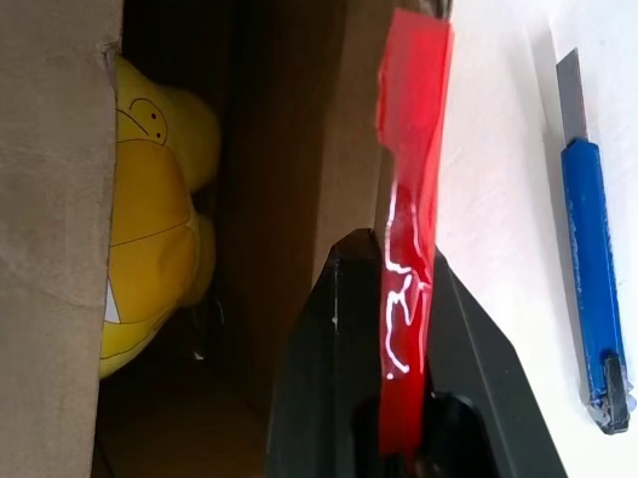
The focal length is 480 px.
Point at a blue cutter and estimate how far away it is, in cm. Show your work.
Position in the image: (613, 403)
Edge pixels: (562, 61), (616, 432)
Apparent span = sqrt((616 - 562)^2 + (432 - 61)^2) = 375 px
Actual span: about 15.0 cm
Depth = focal length * actual span / apparent span = 480 * 15.0 / 375 = 19.2 cm
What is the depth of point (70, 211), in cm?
6.6
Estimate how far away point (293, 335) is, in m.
0.07
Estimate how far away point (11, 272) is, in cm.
6.4
